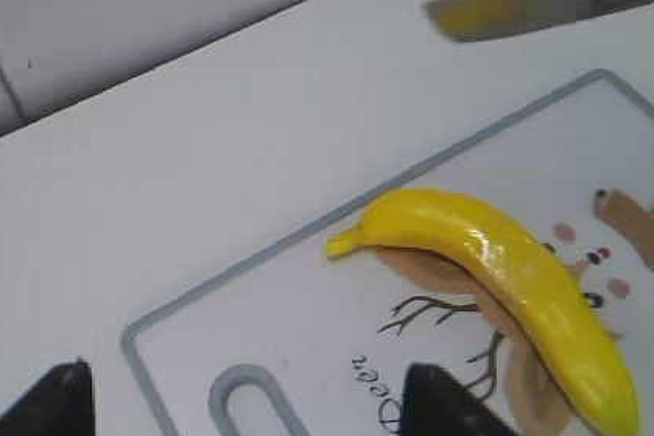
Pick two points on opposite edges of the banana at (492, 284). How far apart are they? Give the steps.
Physical size ≈ 16.0 cm
Edges: (369, 205), (630, 373)
Size in the image = sqrt((630 - 369)^2 + (373 - 205)^2) = 310 px
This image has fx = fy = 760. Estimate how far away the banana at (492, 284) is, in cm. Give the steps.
Distance = focal length * physical size / size in the image = 760 * 16.0 / 310 = 39.2 cm
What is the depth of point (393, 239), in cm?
44.5
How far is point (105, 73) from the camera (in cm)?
58.6
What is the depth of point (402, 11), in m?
0.58
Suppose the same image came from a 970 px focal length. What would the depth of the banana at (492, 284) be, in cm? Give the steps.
Distance = focal length * physical size / size in the image = 970 * 16.0 / 310 = 50.1 cm
